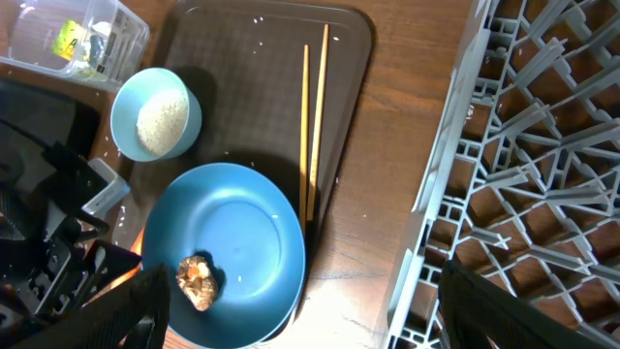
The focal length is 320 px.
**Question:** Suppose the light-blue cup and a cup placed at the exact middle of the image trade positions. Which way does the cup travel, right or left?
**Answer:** Left

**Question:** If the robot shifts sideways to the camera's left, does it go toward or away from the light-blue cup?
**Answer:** Toward

